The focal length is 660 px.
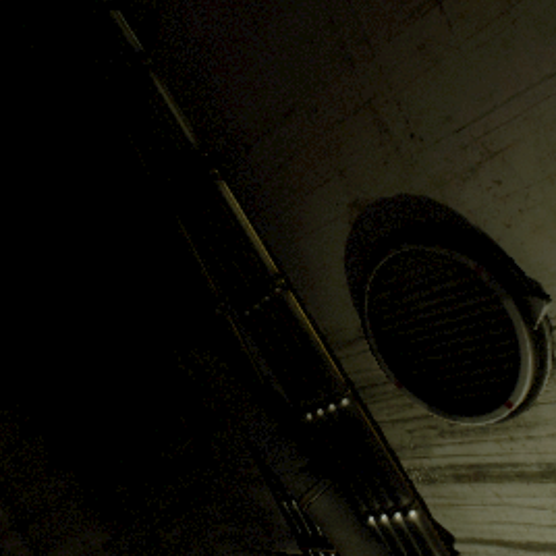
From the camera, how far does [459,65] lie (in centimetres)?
210

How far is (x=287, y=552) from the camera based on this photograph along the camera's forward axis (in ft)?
14.3

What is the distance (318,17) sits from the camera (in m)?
2.46

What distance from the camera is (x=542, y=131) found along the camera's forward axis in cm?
197

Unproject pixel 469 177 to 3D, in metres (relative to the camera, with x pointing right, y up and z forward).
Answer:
(0.66, 0.34, 2.22)

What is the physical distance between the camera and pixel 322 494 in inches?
130

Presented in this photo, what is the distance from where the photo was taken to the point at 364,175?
258 centimetres

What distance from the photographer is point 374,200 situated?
2585 millimetres

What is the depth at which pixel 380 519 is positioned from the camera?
10.3 ft

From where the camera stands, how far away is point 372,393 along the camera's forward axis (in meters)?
3.04

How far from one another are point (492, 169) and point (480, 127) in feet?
0.46

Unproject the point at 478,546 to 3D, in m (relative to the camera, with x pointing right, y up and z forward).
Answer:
(0.92, -1.22, 2.90)

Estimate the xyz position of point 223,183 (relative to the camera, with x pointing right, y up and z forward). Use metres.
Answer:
(-0.24, 0.43, 3.13)

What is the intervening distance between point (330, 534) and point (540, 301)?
1765mm

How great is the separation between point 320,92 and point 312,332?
1.07m
